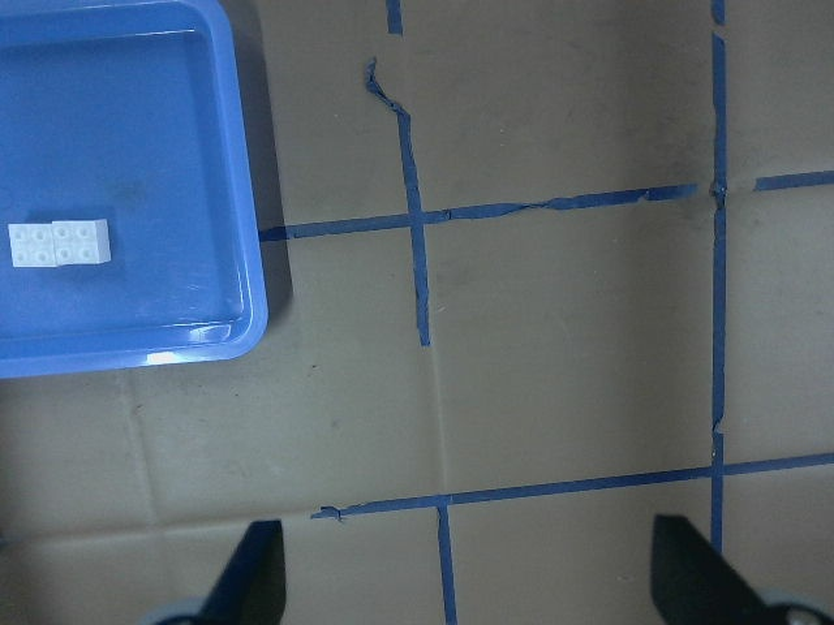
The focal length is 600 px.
The block at 33,250 lies roughly 42.4 cm from the fingertips.
